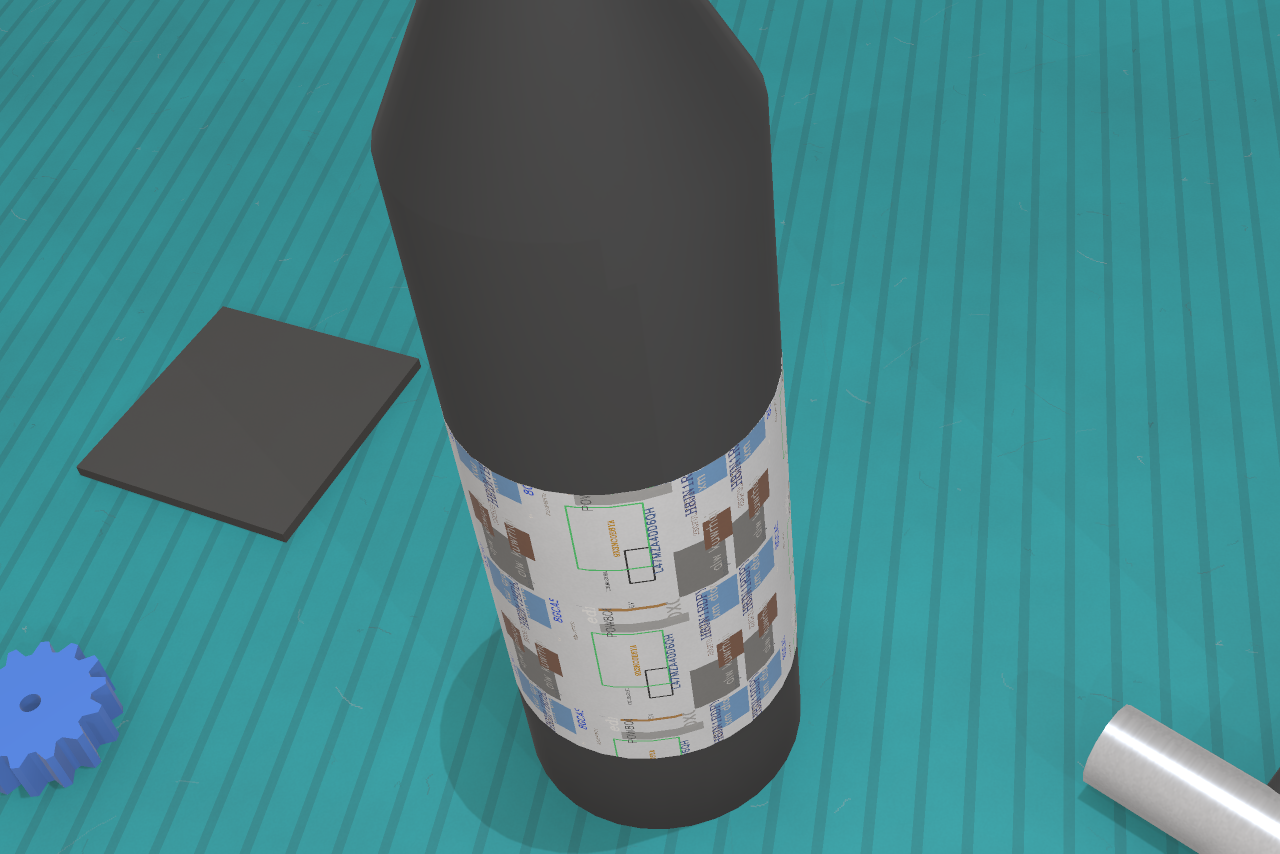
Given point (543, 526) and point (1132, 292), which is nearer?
point (543, 526)

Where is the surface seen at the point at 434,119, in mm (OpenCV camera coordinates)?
(-42, -62, 322)

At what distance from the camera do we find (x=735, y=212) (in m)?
0.337

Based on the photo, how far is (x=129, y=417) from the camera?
2.073 feet

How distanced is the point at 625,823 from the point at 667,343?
199mm

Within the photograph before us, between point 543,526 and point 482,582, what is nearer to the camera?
point 543,526

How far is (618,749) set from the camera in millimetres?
456

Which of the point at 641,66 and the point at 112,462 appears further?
the point at 112,462

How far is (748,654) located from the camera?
440mm

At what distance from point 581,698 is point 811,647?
0.112m

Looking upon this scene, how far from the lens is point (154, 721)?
1.752ft

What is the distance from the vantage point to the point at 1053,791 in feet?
1.580

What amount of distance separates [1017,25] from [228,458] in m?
0.426

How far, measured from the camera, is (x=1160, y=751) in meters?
0.458

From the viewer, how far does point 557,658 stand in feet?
1.419

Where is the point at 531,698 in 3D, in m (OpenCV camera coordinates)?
(-0.032, 0.080, 0.467)

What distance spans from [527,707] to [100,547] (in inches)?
8.07

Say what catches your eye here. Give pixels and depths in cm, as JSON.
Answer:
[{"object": "gear", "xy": [53, 716], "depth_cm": 51.8}]
